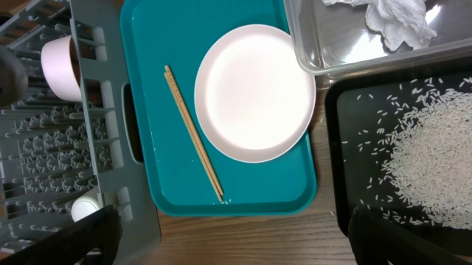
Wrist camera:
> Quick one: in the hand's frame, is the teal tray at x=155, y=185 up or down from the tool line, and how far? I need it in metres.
Down 0.207m.
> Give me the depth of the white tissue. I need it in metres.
0.224m.
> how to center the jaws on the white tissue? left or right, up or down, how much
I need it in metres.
Right 0.155m and up 0.075m.
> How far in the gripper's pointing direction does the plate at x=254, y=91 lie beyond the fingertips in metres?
0.269m.
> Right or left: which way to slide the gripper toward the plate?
Right.
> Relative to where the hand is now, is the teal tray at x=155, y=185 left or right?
Left.
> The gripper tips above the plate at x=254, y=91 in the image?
No.
